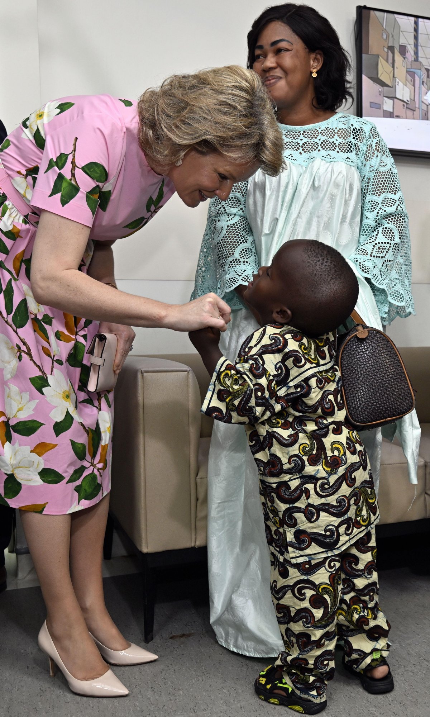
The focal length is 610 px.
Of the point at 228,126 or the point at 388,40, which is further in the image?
the point at 388,40

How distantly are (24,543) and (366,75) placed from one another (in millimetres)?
2466

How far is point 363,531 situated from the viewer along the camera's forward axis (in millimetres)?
1350

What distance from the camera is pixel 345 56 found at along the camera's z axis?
5.73ft

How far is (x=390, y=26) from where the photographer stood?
110 inches

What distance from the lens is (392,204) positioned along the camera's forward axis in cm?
159

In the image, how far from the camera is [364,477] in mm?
1348

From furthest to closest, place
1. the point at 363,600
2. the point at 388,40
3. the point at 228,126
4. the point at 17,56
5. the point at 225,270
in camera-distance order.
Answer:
the point at 388,40, the point at 17,56, the point at 225,270, the point at 363,600, the point at 228,126

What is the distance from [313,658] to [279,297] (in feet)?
2.52

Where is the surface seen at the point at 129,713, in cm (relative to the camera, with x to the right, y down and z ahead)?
(-18, 77, 131)

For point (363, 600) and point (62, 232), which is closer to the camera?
point (62, 232)

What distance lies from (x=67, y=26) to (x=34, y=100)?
375 mm

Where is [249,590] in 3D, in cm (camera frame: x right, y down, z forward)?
(9, 61, 159)

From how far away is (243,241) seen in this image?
163cm

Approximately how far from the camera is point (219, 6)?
8.55 feet

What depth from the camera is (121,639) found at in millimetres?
1508

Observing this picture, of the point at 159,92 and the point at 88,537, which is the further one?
the point at 88,537

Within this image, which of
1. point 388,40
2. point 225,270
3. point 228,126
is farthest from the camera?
point 388,40

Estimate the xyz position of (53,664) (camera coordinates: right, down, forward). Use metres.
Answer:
(-0.38, 0.73, 1.44)

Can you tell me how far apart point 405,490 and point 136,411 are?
88 centimetres

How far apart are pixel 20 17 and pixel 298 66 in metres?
1.21

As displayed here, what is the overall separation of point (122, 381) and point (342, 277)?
2.46ft

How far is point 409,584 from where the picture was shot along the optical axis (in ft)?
6.62
